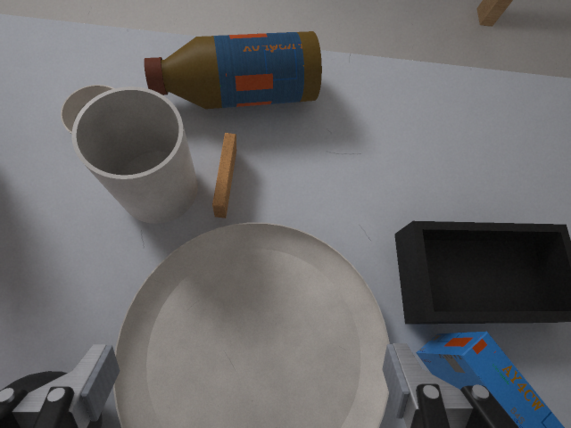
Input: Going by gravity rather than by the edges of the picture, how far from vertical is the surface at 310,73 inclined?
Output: about 40°
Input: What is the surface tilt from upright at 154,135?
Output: about 1°
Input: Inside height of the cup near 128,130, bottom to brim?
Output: about 3 inches
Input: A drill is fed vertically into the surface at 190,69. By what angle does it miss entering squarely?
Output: about 42°
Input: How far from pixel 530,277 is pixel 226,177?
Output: about 11 inches
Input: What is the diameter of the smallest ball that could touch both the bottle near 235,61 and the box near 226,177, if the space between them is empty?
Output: about 1 inch
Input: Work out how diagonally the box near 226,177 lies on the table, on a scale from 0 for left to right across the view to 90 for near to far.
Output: about 85°
